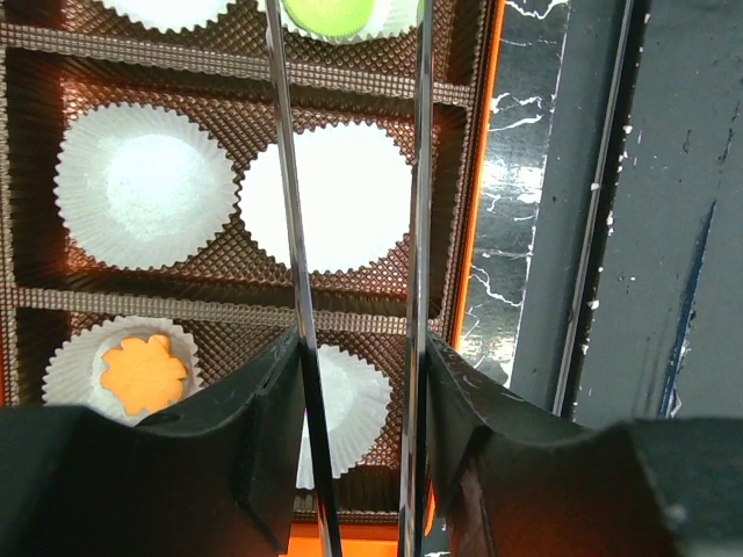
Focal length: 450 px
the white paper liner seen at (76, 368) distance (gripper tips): 0.161 metres
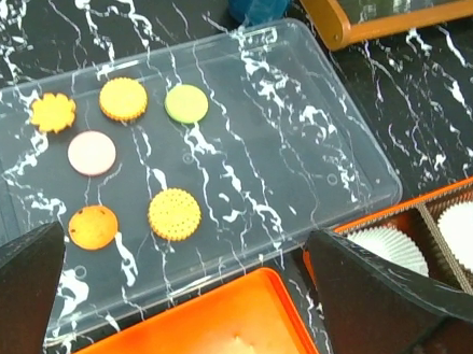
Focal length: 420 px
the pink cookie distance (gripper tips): 0.281 metres
